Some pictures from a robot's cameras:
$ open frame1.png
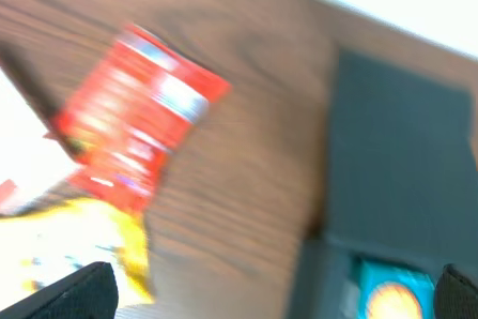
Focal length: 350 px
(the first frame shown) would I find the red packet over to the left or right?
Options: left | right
left

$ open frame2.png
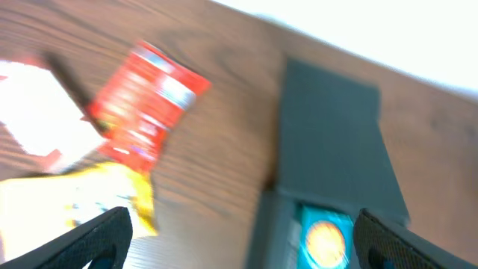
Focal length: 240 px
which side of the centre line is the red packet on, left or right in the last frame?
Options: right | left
left

